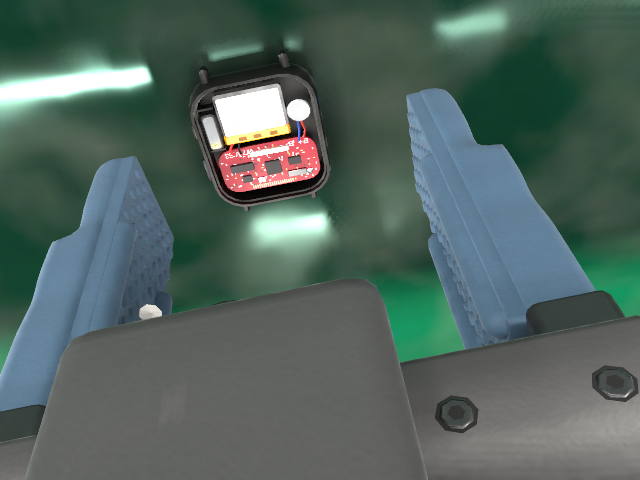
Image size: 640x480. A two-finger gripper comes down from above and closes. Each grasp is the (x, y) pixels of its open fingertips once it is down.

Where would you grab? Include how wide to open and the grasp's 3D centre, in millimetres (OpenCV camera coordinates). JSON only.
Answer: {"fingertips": [[162, 151], [358, 110]], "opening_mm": 62, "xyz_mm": [-19, -34, 187]}

